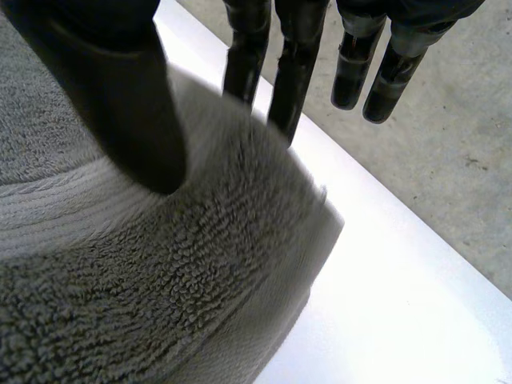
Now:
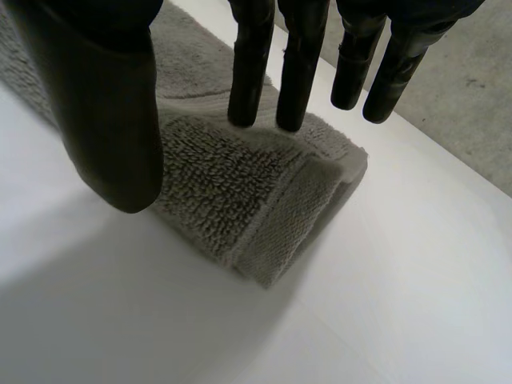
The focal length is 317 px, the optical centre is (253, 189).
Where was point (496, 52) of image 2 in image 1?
[502, 132]
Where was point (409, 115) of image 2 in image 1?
[398, 190]
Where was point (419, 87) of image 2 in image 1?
[412, 160]
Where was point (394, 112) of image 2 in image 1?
[382, 184]
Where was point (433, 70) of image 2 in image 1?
[428, 143]
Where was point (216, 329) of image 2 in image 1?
out of view
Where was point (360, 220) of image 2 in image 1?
[306, 352]
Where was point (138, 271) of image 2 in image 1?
out of view
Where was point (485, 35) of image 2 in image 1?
[489, 111]
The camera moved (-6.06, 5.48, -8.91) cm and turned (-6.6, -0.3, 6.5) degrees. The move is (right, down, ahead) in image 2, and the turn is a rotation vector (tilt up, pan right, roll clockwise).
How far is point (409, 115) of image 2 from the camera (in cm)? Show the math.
Same point in image 1: (398, 190)
Lens distortion: small
Without the rotation = (398, 190) rotated by (6.6, 0.3, -6.5) degrees = (398, 137)
Parallax in y = 137 - 115 = 22 px
Pixels from centre = 137 - 189 = -52 px
Depth = (focal length * move down - pixels from centre * move ahead) / parallax = (317 * 5.48 - (-52) * (-8.91)) / 22 = (1737.16 - 463.32) / 22 = 1273.84 / 22 = 57.9 cm
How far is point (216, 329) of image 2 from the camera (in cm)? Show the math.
Same point in image 1: out of view, so can't triangulate
Depth ~ 19.9 cm
